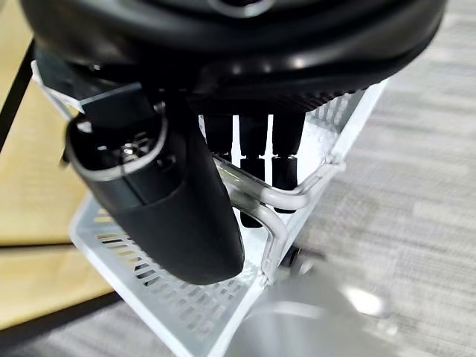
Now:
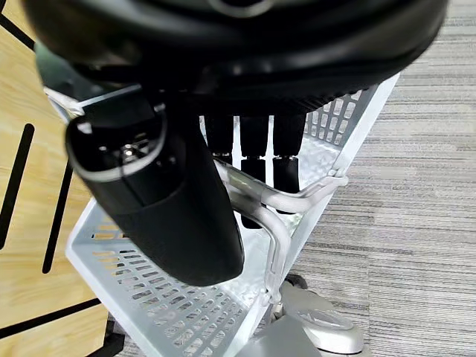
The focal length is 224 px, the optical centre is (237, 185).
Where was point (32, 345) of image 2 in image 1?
[69, 260]
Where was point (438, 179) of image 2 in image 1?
out of view
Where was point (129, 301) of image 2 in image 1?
hidden
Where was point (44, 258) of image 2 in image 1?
hidden
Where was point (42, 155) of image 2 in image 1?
hidden
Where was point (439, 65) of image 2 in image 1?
out of view
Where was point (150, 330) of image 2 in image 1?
hidden
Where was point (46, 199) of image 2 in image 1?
hidden
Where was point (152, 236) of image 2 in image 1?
on the gripper
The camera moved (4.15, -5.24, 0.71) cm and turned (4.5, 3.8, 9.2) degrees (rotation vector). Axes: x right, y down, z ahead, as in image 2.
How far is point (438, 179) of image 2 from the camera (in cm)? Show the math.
In image 1: out of view, so can't triangulate
Depth ≈ 58.6 cm
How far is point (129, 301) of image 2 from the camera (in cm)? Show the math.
In image 1: hidden, so can't triangulate
Depth ≈ 28.8 cm
